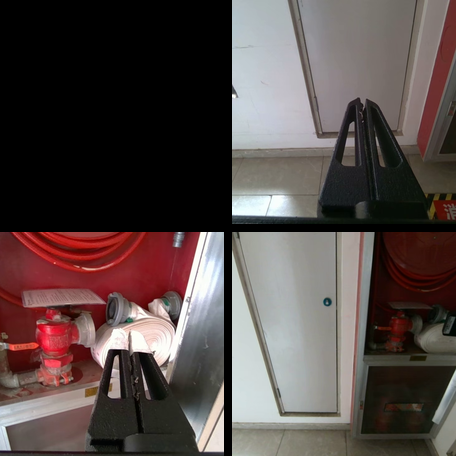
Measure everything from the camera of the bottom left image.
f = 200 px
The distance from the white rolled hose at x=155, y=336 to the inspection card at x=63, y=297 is three hundred forty-seven millimetres.
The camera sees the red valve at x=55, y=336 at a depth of five hundred fifty-four millimetres.
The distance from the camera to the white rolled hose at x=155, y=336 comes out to seven hundred nine millimetres.
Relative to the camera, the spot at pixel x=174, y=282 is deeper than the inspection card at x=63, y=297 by two hundred thirty-one millimetres.
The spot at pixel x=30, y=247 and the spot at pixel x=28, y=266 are seventy-six millimetres apart.
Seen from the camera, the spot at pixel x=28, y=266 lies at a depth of five hundred sixty millimetres.
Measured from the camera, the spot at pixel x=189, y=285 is six hundred fourteen millimetres away.
